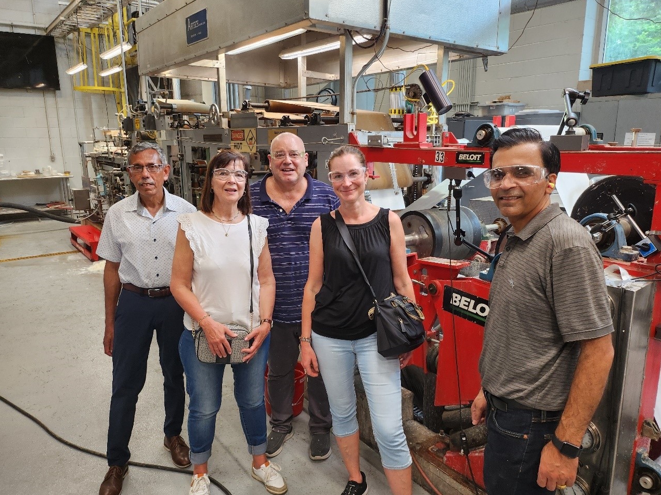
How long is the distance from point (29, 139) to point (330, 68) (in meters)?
7.77

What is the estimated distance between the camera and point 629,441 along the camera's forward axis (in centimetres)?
149

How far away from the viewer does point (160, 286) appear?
2.07m

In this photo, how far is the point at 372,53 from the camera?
16.3ft

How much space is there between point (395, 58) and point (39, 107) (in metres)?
8.87

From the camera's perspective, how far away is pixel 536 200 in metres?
1.23

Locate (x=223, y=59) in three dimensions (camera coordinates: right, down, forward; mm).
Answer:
(-1073, -1893, 4650)

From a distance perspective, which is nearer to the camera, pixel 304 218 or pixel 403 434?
pixel 403 434

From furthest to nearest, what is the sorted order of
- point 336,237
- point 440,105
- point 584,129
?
point 440,105 → point 584,129 → point 336,237

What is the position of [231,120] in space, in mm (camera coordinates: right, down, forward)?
(-874, -1125, 4086)

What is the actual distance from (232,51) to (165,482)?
3821 mm

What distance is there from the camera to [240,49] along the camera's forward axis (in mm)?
4387

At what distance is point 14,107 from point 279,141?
1039 centimetres

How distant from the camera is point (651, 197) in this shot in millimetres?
2268

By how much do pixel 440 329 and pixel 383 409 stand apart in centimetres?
68

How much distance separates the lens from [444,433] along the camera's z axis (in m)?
2.39

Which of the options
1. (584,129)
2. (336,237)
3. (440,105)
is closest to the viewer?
(336,237)

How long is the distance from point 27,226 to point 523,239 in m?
10.4

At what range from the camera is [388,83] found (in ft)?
29.4

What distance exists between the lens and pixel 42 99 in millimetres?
10214

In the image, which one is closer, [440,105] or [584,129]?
[584,129]

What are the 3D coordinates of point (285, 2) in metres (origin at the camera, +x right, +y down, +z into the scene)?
(-0.31, -1.74, 3.25)

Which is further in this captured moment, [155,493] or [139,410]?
[139,410]
